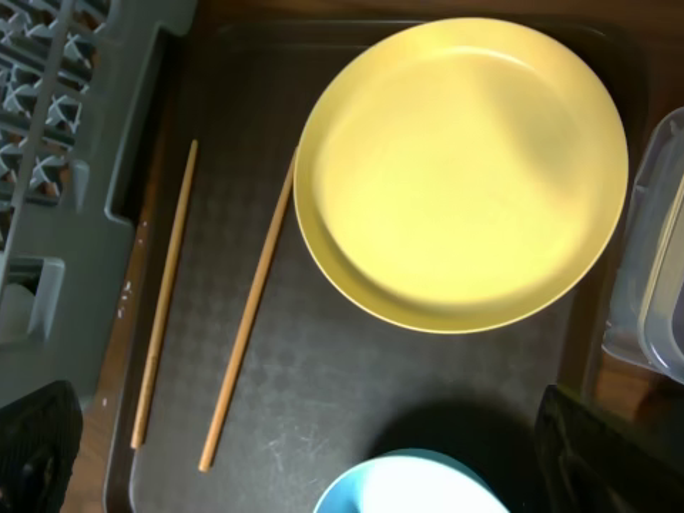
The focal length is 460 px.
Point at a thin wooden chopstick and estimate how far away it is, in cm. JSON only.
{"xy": [161, 308], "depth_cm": 35.5}
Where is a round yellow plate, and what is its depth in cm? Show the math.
Pixel: (459, 164)
Edges: (295, 175), (626, 175)
Apparent span = 626 − 295 = 331 px
True span ≈ 18.9 cm
Depth = focal length × true span ÷ apparent span = 460 × 18.9 ÷ 331 = 26.3 cm
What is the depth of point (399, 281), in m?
0.29
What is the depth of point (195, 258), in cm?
34.9
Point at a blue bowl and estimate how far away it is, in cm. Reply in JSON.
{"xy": [412, 479], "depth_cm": 27.2}
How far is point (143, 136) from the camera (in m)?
0.35
